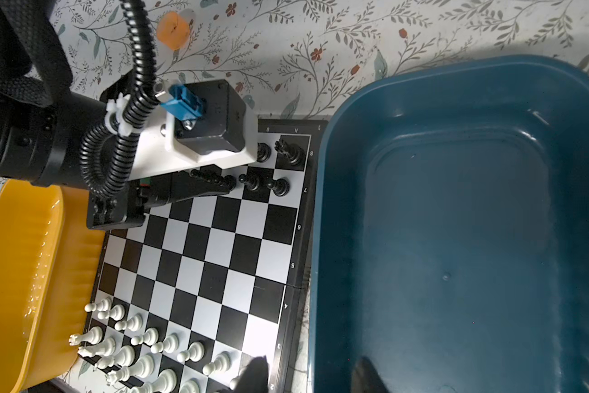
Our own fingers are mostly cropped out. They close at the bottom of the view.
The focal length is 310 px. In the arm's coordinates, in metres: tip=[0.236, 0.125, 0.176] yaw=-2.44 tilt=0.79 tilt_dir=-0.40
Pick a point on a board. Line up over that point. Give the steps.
Board: at (206, 270)
Going straight down, the gripper lands at: (394, 312)
Offset right in the image ≈ -0.181 m
Offset up in the image ≈ 0.031 m
Image right, in the arm's axes = (cos(yaw), sin(yaw)) = (cos(-2.44), sin(-2.44)) = (-0.764, -0.645)
Image up, in the arm's axes = (-sin(yaw), cos(yaw)) = (0.645, -0.764)
Move = offset right × image right + offset up × image up = -0.181 × (-0.764, -0.645) + 0.031 × (0.645, -0.764) = (0.158, 0.093) m
Target = tip + move = (0.236, 0.125) + (0.158, 0.093) = (0.394, 0.218) m
Length of the move = √(0.158² + 0.093²) = 0.183 m
Lined up before moving (within 0.02 m)? 0.183 ≥ 0.02, so no
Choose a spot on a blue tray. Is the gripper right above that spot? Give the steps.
Blue tray: at (476, 281)
Going straight down, the gripper lands at: (394, 312)
Offset right in the image ≈ 0.059 m
Offset up in the image ≈ 0.022 m
Image right, in the arm's axes = (cos(yaw), sin(yaw)) = (cos(-2.44), sin(-2.44)) = (-0.764, -0.645)
Image up, in the arm's axes = (-sin(yaw), cos(yaw)) = (0.645, -0.764)
Move = offset right × image right + offset up × image up = 0.059 × (-0.764, -0.645) + 0.022 × (0.645, -0.764) = (-0.031, -0.055) m
Target = tip + move = (0.236, 0.125) + (-0.031, -0.055) = (0.205, 0.070) m
Length of the move = √((-0.031)² + (-0.055)²) = 0.063 m
Lined up (within 0.02 m)? 0.063 ≥ 0.02, so no
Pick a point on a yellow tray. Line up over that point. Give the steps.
Yellow tray: at (37, 317)
Going straight down, the gripper lands at: (394, 312)
Offset right in the image ≈ -0.374 m
Offset up in the image ≈ -0.015 m
Image right, in the arm's axes = (cos(yaw), sin(yaw)) = (cos(-2.44), sin(-2.44)) = (-0.764, -0.645)
Image up, in the arm's axes = (-sin(yaw), cos(yaw)) = (0.645, -0.764)
Move = offset right × image right + offset up × image up = -0.374 × (-0.764, -0.645) + (-0.015) × (0.645, -0.764) = (0.276, 0.253) m
Target = tip + move = (0.236, 0.125) + (0.276, 0.253) = (0.512, 0.378) m
Length of the move = √(0.276² + 0.253²) = 0.374 m
Lined up before moving (within 0.02 m)? 0.374 ≥ 0.02, so no
